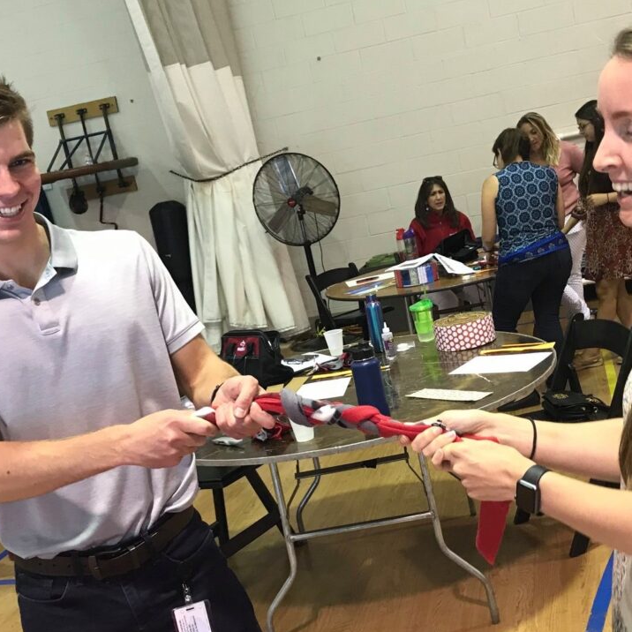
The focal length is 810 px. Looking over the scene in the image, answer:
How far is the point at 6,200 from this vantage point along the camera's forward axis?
1623 millimetres

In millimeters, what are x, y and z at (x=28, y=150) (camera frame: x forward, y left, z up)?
(1712, 590, 340)

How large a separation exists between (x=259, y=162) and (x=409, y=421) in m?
4.82

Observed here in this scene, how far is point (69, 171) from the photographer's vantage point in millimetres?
7188

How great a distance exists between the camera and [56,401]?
1647 mm

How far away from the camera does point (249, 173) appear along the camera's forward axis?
6.94 m

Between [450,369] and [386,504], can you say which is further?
[386,504]

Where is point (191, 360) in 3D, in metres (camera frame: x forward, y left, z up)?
(1.87, 0.28, -0.10)

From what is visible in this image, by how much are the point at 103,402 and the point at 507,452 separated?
84 cm

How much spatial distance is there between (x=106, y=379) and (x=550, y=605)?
2019 mm

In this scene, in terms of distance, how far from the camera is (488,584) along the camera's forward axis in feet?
9.56

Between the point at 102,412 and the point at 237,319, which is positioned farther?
the point at 237,319

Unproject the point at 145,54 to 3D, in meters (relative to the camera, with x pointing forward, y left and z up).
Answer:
(6.44, 1.32, 2.03)

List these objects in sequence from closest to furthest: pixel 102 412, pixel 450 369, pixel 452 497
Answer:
1. pixel 102 412
2. pixel 450 369
3. pixel 452 497

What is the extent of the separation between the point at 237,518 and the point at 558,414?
186cm

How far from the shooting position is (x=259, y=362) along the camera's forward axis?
3632mm

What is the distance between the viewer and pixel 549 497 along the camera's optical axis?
3.91 ft

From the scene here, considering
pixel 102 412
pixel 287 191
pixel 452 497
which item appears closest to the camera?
pixel 102 412

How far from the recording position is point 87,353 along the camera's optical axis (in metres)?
1.66

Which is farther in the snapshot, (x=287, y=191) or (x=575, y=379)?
(x=287, y=191)

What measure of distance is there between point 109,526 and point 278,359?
2.12 metres

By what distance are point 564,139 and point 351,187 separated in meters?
1.87

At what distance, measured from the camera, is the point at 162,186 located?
7.55 metres
